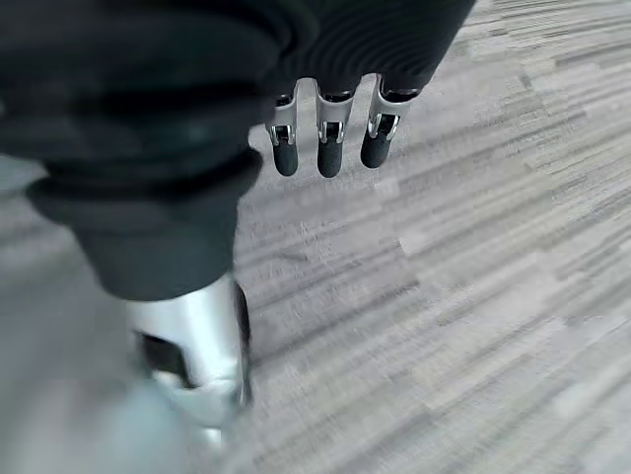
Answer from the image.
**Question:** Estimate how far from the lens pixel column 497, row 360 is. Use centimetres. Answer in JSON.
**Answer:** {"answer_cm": 48.5}

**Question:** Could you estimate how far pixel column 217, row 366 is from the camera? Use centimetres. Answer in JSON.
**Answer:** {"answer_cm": 19.8}

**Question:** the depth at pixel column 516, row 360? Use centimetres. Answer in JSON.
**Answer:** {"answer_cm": 49.1}

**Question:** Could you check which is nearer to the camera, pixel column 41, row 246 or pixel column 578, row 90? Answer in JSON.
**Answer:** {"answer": "pixel column 41, row 246"}

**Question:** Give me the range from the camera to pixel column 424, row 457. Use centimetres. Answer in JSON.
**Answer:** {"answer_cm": 43.2}

